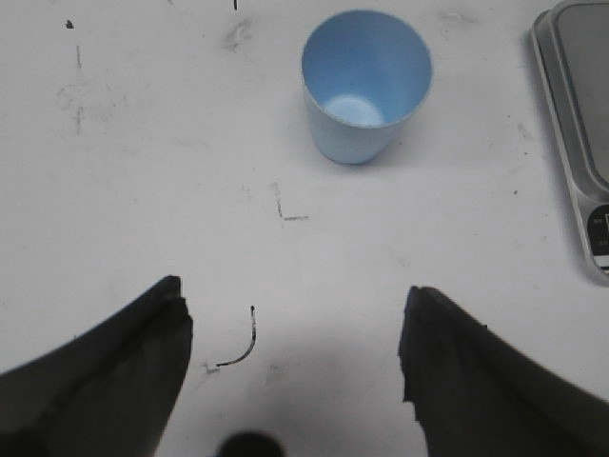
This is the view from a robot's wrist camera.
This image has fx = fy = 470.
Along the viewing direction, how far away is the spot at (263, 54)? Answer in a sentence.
I'd estimate 14.2 inches.
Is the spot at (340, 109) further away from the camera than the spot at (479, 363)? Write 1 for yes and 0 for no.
1
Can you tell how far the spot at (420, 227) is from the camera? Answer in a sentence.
It's about 12.8 inches away.
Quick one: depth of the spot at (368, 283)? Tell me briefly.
12.3 inches, roughly.
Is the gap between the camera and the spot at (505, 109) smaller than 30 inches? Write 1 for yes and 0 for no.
1
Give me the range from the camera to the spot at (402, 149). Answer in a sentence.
I'd estimate 13.5 inches.
